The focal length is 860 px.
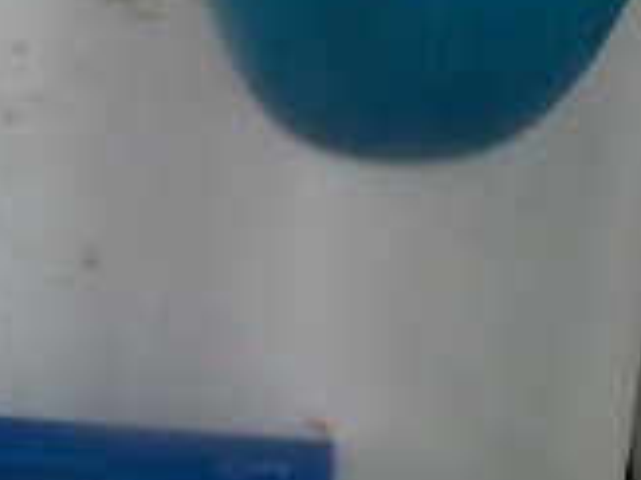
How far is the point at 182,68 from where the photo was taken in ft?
1.22

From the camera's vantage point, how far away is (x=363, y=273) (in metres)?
0.40

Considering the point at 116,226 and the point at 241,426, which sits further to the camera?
the point at 241,426

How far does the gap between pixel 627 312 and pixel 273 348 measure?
0.533 ft

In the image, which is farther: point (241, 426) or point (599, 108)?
point (241, 426)

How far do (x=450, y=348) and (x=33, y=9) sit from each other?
0.24 meters

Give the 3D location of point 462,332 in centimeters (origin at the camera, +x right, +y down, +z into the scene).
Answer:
(6.4, 4.2, 40.5)

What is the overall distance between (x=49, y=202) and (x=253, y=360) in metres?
0.12

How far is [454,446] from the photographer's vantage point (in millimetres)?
422

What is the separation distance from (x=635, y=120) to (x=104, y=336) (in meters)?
0.26

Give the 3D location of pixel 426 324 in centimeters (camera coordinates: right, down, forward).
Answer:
(4.8, 3.9, 40.4)

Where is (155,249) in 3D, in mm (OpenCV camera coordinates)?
(-78, 4, 396)

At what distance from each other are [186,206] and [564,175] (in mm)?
169

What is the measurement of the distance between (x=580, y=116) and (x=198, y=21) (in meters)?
0.17

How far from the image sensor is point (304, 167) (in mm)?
384

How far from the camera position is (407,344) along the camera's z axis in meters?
0.41

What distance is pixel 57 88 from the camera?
1.230 feet

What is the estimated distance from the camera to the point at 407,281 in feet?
1.31

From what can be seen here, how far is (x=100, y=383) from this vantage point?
415mm

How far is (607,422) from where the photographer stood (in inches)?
16.44
